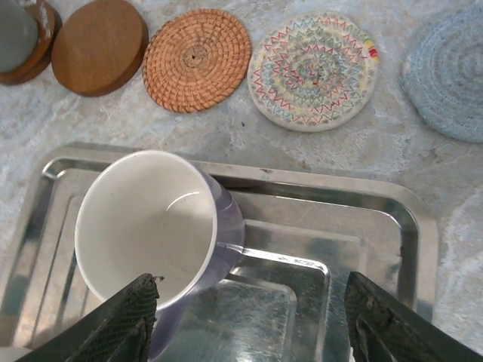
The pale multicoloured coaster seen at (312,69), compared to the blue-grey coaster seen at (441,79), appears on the left side in the image.
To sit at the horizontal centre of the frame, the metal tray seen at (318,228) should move left.
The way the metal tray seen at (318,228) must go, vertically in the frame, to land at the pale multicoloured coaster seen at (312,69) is up.
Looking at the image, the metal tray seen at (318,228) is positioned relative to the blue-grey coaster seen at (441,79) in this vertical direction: down.
